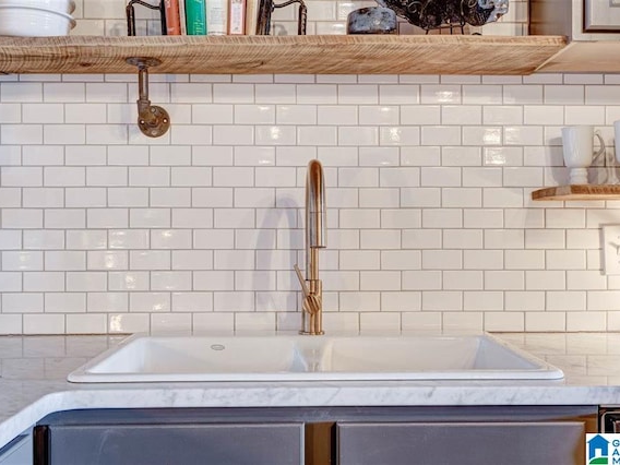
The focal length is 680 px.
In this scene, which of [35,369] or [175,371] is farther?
[175,371]

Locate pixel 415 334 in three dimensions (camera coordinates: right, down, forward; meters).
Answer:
(0.26, 0.26, 1.69)

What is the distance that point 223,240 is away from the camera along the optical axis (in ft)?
5.89

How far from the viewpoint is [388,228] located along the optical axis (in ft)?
5.92

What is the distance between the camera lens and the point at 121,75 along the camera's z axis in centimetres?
180

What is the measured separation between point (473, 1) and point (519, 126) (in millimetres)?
383

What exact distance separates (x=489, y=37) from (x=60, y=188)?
45.0 inches

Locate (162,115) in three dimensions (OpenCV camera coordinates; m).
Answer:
(-0.39, -0.31, 1.78)

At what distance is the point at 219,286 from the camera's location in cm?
179

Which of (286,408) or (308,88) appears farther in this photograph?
(308,88)

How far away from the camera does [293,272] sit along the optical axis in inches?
70.8

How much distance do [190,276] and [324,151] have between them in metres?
0.49

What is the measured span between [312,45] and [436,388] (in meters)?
0.82

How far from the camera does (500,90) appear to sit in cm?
182

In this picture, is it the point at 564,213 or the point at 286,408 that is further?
the point at 564,213

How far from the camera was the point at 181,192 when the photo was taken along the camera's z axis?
179 centimetres

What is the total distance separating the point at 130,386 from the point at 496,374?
645mm

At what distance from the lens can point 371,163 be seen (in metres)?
1.81

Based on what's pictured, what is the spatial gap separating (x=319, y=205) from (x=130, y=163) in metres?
0.56

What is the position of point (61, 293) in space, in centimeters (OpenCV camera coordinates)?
(-65, 16, 178)

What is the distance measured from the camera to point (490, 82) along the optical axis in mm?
1818
